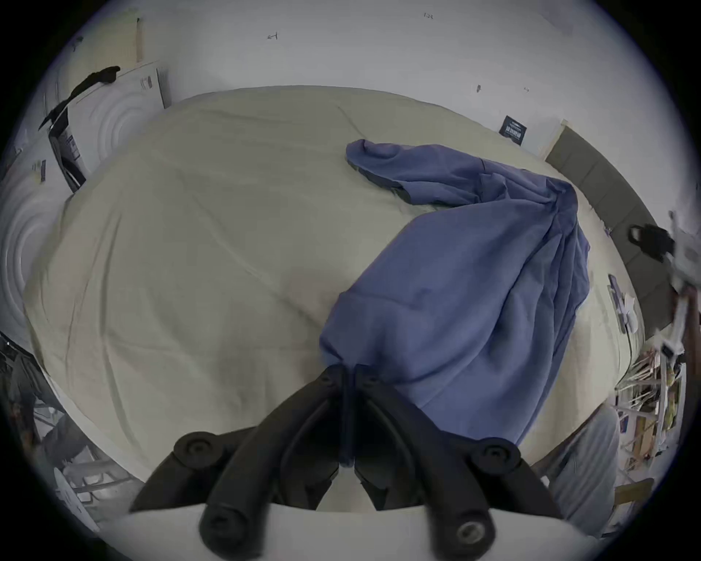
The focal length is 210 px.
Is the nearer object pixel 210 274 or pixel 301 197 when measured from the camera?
pixel 210 274

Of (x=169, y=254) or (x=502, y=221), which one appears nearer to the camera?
(x=169, y=254)

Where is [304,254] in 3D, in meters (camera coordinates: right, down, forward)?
(-0.036, -0.021, 0.155)

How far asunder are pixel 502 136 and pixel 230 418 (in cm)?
124.3

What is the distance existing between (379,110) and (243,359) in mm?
563

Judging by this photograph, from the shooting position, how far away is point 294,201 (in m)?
0.181

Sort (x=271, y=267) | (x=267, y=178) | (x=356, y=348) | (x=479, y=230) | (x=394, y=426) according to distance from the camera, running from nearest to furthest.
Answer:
1. (x=394, y=426)
2. (x=356, y=348)
3. (x=271, y=267)
4. (x=479, y=230)
5. (x=267, y=178)

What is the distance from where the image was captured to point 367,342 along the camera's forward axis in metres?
0.119

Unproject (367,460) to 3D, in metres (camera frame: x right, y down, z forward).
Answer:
(0.008, 0.083, 0.072)

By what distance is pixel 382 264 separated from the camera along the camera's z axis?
6.08 inches

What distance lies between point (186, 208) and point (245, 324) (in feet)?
0.502

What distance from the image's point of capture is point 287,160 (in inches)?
8.46

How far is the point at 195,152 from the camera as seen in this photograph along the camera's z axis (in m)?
0.220

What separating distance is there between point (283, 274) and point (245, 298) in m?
0.032

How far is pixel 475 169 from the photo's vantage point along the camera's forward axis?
0.225m

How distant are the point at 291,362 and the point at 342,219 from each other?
0.123 metres

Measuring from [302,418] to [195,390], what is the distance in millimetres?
91

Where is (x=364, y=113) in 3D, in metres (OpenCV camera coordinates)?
(0.030, -0.370, 0.357)

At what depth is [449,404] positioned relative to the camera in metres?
0.114

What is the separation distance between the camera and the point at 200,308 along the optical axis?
12.3 centimetres

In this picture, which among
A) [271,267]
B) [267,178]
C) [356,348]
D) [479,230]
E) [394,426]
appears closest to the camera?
[394,426]

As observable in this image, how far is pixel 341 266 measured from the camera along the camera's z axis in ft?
0.505
